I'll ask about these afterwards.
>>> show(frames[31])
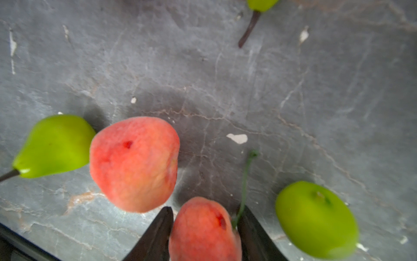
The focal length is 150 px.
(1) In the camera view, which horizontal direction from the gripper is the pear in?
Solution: Left
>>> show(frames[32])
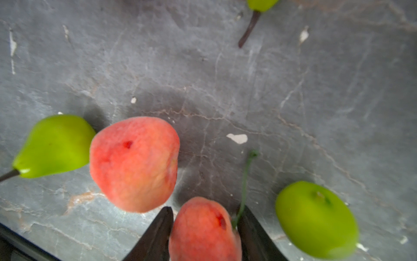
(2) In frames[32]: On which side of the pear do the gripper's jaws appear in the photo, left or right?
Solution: Right
